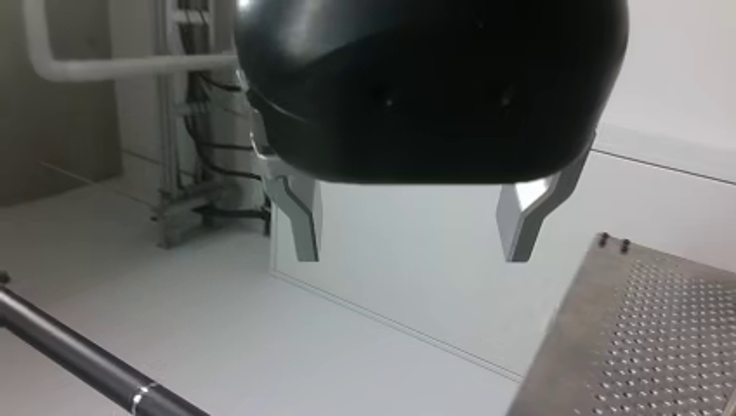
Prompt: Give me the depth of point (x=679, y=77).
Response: about 1.30m

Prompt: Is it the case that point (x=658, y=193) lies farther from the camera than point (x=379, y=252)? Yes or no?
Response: no

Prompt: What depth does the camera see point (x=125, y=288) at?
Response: about 1.69m

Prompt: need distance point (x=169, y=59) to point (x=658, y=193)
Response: about 1.39m

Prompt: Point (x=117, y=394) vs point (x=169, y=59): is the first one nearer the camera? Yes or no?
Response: yes

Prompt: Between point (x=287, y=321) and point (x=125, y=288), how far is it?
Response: about 0.53m

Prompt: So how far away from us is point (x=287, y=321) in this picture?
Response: about 1.63m

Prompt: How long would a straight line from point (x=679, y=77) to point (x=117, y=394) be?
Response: about 1.39m

